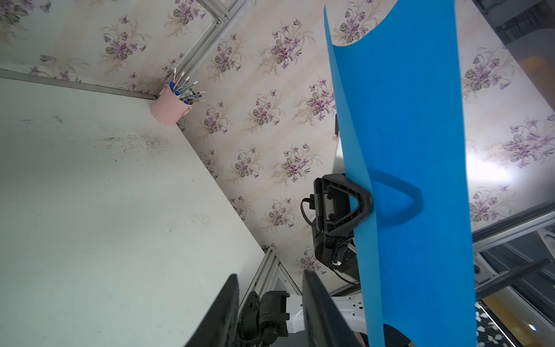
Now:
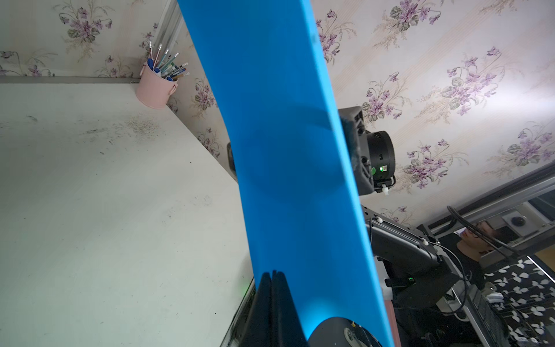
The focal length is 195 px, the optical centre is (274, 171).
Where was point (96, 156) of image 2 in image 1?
[110, 162]
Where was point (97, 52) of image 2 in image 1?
[125, 68]
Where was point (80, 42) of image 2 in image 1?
[113, 58]
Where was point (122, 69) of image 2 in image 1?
[141, 85]
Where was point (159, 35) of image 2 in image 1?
[182, 63]
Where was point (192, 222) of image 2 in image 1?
[190, 239]
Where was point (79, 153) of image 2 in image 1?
[96, 157]
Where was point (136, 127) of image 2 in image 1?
[148, 140]
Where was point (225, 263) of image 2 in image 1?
[216, 284]
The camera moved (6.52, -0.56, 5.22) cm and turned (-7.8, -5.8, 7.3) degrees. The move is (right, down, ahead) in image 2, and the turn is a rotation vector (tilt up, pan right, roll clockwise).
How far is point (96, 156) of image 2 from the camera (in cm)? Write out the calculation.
Same point in image 1: (110, 162)
Lens distortion: small
Corrected for the turn = (110, 162) rotated by (7.8, 5.8, -7.3) degrees = (139, 155)
Parallax in x = 139 - 96 = 43 px
Pixels from centre = 139 - 274 = -135 px
Depth = (focal length * move right - pixels from centre * move ahead) / parallax = (195 * 6.52 - (-135) * 5.22) / 43 = (1271.4 - (-704.7)) / 43 = 1976.1 / 43 = 46.0 cm
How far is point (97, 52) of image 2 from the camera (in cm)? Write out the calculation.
Same point in image 1: (125, 68)
Lens distortion: small, but non-square pixels can throw off triangulation
Depth ~ 56.9 cm
